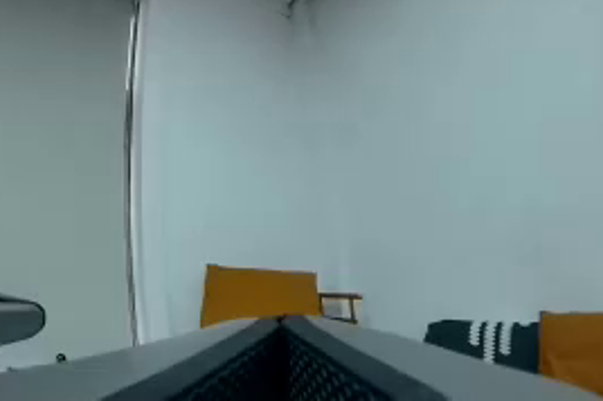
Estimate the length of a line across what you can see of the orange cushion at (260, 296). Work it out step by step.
True size ≈ 52.5 cm
Edges: (203, 296), (318, 296)
Apparent size = 318 - 203 = 115 px
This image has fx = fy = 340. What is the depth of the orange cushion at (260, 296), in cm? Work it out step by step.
Depth = focal length * true size / apparent size = 340 * 52.5 / 115 = 155.2 cm
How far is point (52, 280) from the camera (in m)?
1.269
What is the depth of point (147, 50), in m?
1.595
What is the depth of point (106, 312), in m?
1.362
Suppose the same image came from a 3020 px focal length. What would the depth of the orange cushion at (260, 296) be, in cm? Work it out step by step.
Depth = focal length * true size / apparent size = 3020 * 52.5 / 115 = 1378.7 cm
